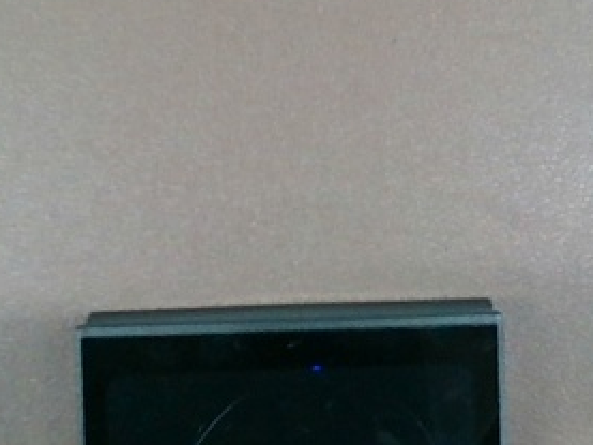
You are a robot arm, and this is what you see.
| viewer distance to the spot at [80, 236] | 15.5 centimetres. |
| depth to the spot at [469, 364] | 13.8 centimetres. |
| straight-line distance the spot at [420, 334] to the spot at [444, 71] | 5.0 centimetres. |
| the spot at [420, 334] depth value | 13.8 centimetres. |
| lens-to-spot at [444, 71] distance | 15.4 centimetres. |
